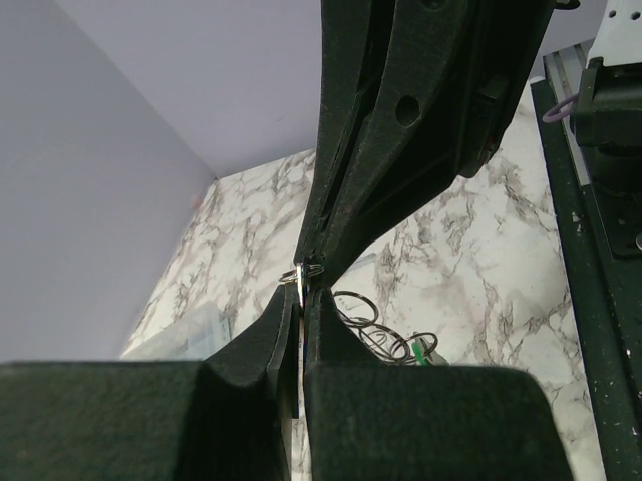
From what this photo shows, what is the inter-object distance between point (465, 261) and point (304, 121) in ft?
1.605

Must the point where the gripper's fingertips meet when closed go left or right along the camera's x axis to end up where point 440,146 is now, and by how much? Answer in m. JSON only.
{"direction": "right", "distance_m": 0.053}

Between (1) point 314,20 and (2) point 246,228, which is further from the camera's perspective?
(2) point 246,228

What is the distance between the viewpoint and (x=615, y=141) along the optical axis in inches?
13.69

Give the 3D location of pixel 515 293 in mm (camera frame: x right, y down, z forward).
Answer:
(203, 51, 415)

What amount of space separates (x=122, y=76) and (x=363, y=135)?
33.50 inches

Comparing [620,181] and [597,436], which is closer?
[597,436]

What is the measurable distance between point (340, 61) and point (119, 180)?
757 millimetres

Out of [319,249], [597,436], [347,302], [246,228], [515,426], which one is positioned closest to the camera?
[515,426]

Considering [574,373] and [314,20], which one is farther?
[314,20]

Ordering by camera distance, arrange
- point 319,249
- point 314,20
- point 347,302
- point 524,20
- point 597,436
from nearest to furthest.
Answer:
point 524,20, point 319,249, point 597,436, point 347,302, point 314,20

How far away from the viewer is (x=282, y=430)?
0.078 metres

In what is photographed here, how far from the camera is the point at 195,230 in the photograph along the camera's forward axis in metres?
0.856

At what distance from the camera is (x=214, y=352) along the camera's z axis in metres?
0.529

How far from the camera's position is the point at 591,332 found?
0.363 m

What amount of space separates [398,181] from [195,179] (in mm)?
860

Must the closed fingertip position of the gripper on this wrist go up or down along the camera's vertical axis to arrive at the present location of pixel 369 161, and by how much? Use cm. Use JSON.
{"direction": "up", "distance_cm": 4.8}

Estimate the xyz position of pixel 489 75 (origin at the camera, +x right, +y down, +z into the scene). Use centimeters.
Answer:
(5.8, -6.0, 13.7)

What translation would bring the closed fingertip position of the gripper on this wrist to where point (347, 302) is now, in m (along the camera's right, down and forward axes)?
(0.037, 0.056, 0.371)

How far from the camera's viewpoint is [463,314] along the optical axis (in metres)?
0.429

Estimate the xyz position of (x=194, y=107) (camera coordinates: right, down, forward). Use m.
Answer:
(-0.280, -0.296, 0.840)

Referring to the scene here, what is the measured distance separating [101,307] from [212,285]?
20.4 cm

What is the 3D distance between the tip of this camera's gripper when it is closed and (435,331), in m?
0.321

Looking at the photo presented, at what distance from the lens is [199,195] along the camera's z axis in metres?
0.938

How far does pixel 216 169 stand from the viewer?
97.7 centimetres

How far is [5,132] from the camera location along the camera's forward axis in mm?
606

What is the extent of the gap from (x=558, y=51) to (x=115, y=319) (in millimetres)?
884
